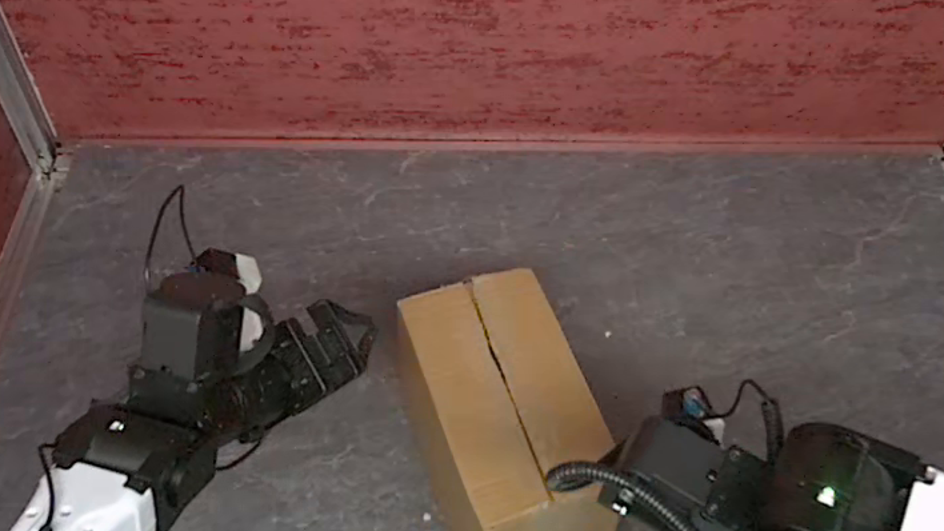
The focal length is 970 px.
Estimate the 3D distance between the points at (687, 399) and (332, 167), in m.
0.667
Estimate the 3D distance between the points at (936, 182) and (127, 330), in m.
0.995
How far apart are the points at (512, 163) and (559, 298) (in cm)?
21.7
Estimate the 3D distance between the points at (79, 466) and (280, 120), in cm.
73.0
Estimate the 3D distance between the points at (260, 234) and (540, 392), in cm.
46.9
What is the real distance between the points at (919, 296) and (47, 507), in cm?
94.0
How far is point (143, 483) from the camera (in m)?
0.562
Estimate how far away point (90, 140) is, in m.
1.261
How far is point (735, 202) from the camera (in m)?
1.186
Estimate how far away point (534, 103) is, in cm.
121.2
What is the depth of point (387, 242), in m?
1.146
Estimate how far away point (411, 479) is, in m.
0.955
